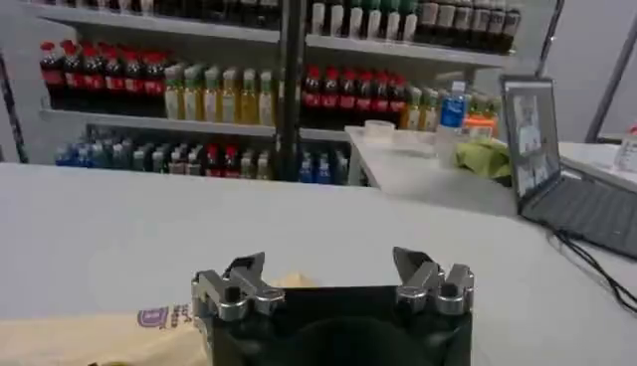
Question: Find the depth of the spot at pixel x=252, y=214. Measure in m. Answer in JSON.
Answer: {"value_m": 0.504}

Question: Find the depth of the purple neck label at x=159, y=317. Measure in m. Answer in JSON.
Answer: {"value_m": 0.300}

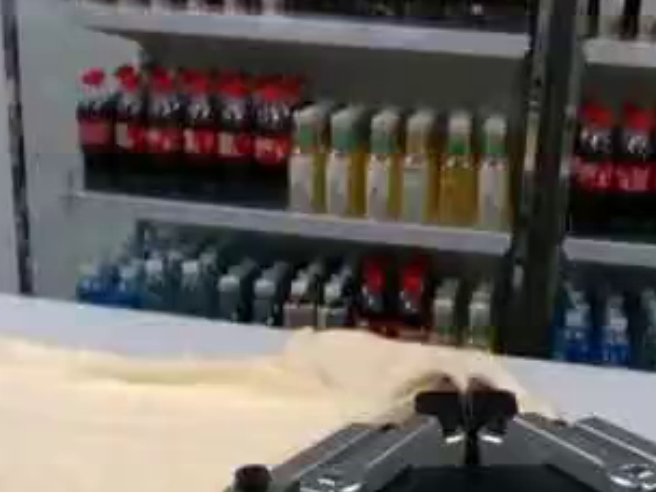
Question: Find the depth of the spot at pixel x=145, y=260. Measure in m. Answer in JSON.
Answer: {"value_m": 1.602}

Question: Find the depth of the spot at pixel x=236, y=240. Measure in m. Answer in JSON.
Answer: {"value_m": 1.693}

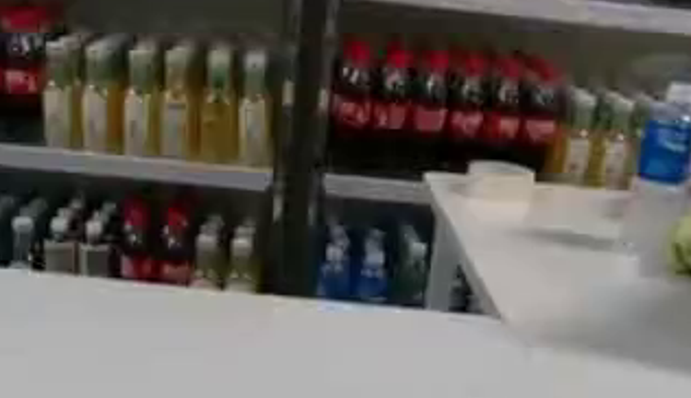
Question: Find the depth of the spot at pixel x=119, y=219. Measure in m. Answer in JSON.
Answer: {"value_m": 1.462}

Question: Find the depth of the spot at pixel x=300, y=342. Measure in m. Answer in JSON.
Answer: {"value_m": 0.560}

